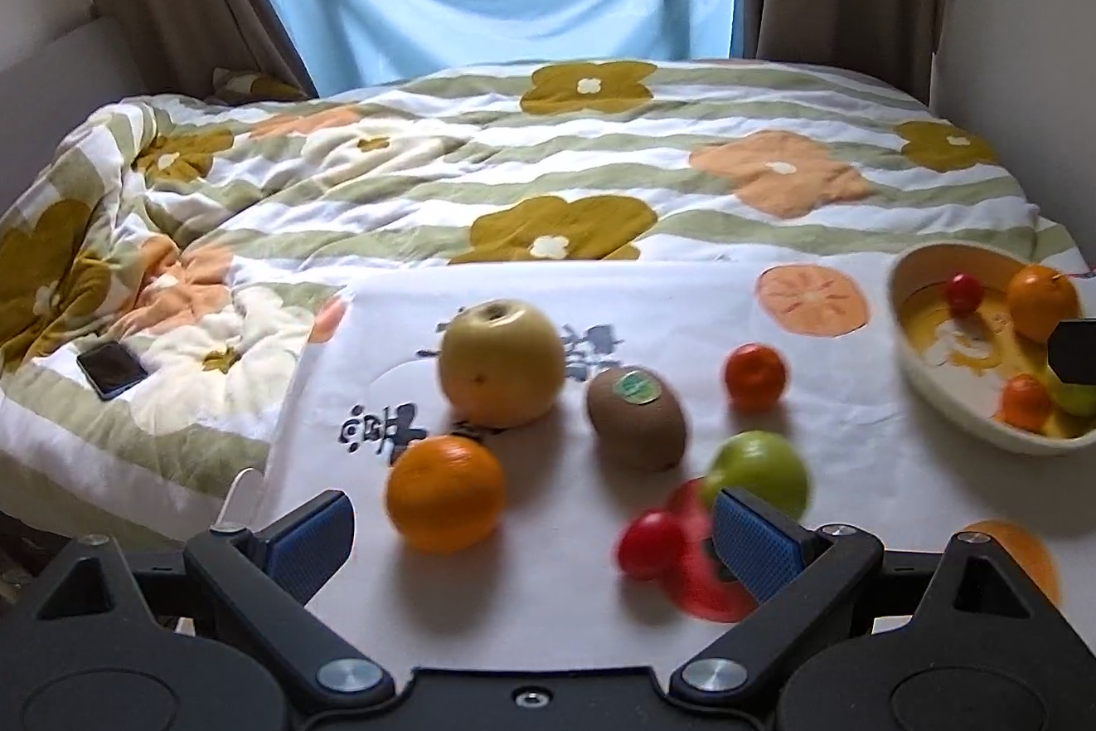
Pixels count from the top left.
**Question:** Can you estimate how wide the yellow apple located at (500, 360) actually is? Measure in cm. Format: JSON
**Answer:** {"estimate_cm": 7.0}

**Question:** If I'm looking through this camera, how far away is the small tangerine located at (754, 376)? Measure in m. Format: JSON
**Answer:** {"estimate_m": 0.329}

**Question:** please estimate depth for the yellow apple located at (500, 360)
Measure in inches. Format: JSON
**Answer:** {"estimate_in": 12.7}

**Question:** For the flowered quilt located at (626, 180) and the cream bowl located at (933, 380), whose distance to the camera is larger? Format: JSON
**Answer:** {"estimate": "flowered quilt"}

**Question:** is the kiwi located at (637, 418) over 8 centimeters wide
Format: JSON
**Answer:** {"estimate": false}

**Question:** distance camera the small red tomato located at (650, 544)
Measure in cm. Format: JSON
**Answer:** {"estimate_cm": 26.8}

